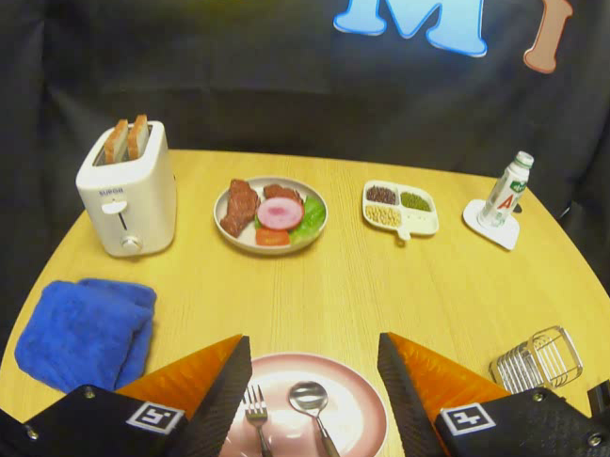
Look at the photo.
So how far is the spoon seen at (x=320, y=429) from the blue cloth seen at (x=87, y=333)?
0.287 m or so.
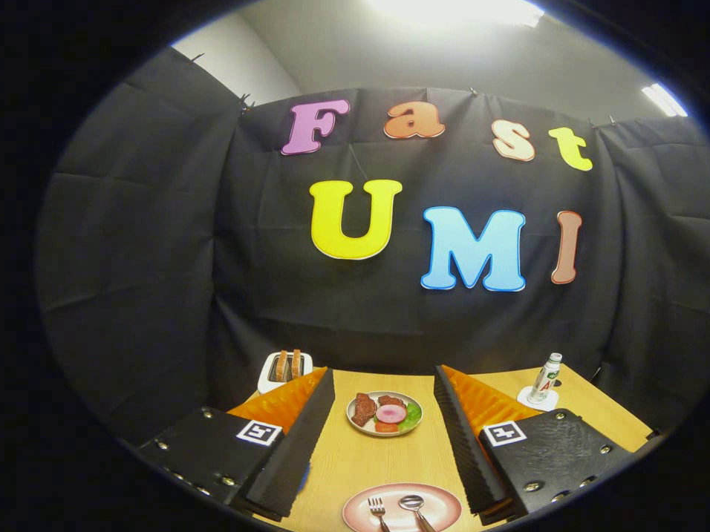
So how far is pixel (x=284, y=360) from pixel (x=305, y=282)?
0.364 m or so.
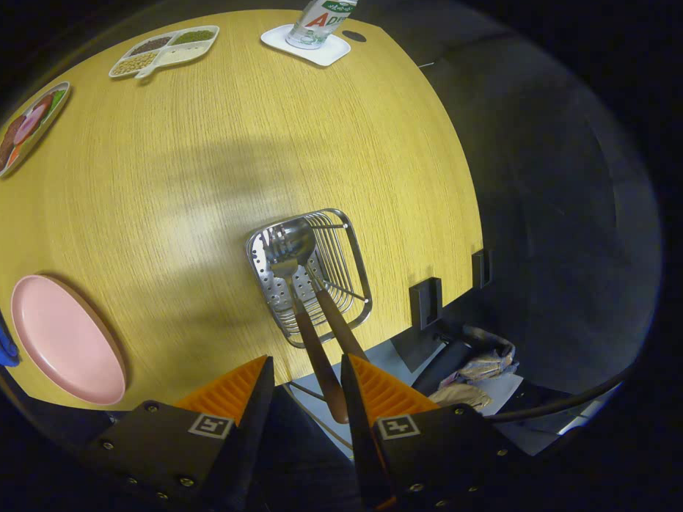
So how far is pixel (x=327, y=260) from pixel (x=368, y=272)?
0.073 m or so.
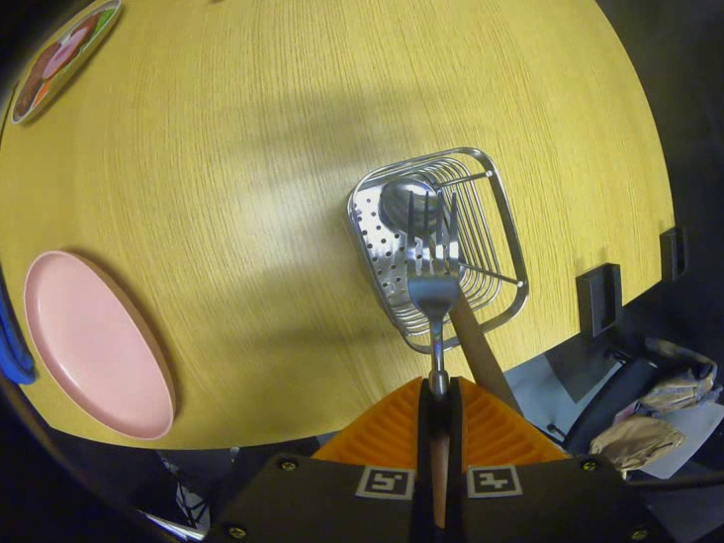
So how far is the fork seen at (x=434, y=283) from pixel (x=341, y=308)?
0.131 m or so.
